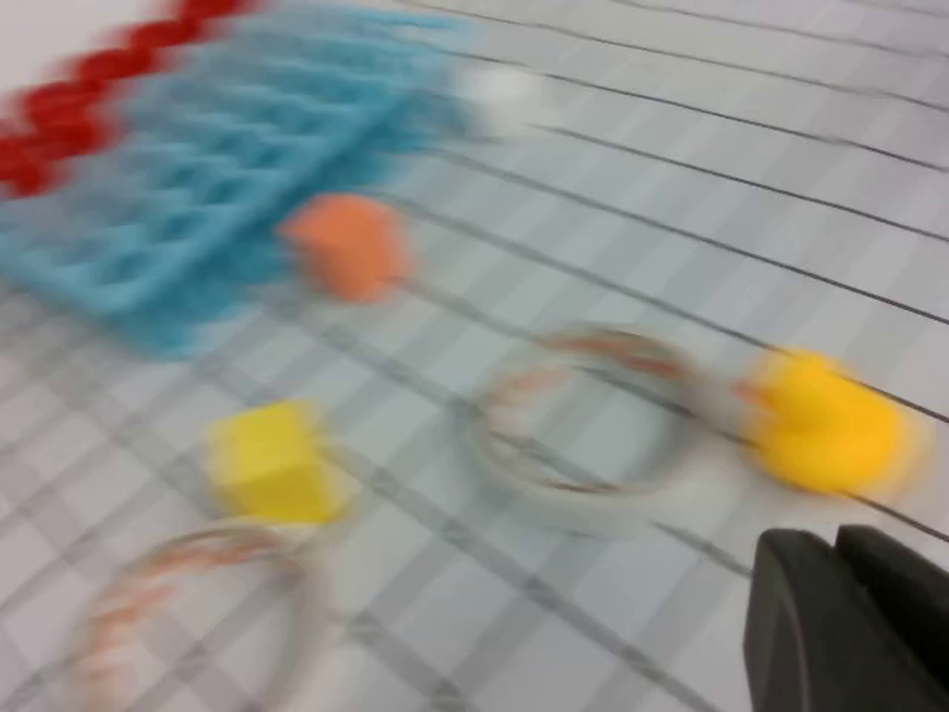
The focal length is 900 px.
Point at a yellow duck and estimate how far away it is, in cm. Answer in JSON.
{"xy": [825, 433], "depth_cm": 29.8}
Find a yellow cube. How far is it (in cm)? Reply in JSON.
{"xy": [275, 475], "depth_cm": 32.0}
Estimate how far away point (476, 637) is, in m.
0.296
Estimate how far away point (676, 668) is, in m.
0.276
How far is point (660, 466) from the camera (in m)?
0.326
